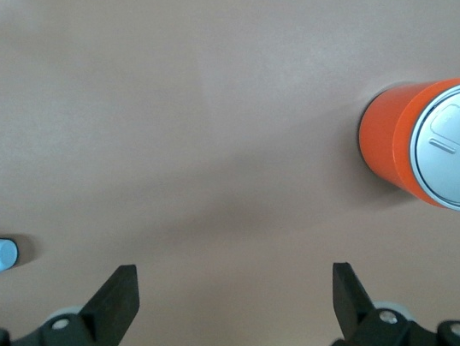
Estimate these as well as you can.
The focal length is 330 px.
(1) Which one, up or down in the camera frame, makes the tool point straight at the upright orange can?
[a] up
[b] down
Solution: [a] up
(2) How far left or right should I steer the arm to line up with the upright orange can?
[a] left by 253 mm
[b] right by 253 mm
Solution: [b] right by 253 mm
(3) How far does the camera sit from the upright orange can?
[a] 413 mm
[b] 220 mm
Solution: [a] 413 mm
